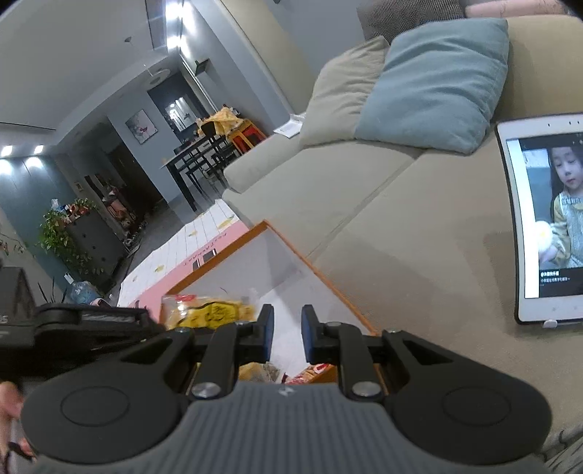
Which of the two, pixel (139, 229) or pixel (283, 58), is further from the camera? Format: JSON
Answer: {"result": "pixel (139, 229)"}
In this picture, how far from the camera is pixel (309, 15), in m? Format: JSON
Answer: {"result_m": 1.08}
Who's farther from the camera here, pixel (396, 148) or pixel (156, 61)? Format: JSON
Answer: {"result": "pixel (156, 61)"}
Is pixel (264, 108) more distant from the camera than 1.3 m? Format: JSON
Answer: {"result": true}
